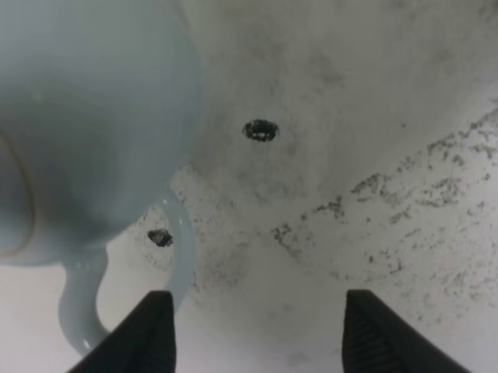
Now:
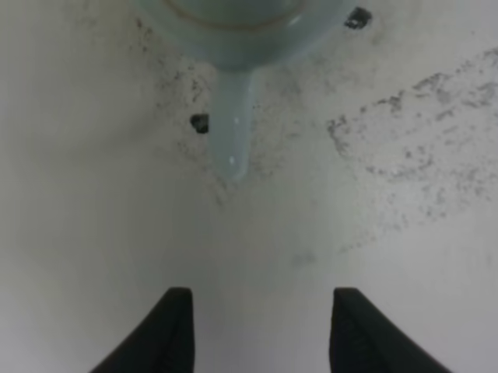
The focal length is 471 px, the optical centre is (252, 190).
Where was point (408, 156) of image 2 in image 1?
[372, 261]
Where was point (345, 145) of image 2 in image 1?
[299, 252]
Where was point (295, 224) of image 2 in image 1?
[276, 325]
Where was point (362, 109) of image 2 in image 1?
[303, 217]
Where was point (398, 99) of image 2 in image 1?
[338, 205]
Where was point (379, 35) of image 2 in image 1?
[292, 143]
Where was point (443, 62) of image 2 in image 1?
[376, 162]
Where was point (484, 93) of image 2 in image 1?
[444, 191]
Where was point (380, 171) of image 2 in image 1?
[346, 276]
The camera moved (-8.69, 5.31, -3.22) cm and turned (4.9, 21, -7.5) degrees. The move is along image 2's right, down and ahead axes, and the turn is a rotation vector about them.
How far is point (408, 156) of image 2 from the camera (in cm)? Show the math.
In image 1: (372, 261)
Lens distortion: small
Without the rotation = (372, 261) rotated by (-4.9, -21, 7.5) degrees = (185, 305)
Shift in x = 185 - 408 = -223 px
Pixels from centre = 185 - 252 = -67 px
Depth = (focal length × move right - pixels from centre × move ahead) / shift = (471 × (-8.69) - (-67) × (-3.22)) / (-223) = (-4092.99 - 215.74) / (-223) = -4308.73 / (-223) = 19.3 cm
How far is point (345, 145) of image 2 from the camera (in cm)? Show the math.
In image 1: (299, 252)
Lens distortion: small
Without the rotation = (299, 252) rotated by (-4.9, -21, 7.5) degrees = (111, 291)
Shift in x = 111 - 345 = -234 px
Pixels from centre = 111 - 252 = -141 px
Depth = (focal length × move right - pixels from centre × move ahead) / shift = (471 × (-8.69) - (-141) × (-3.22)) / (-234) = (-4092.99 - 454.02) / (-234) = -4547.01 / (-234) = 19.4 cm
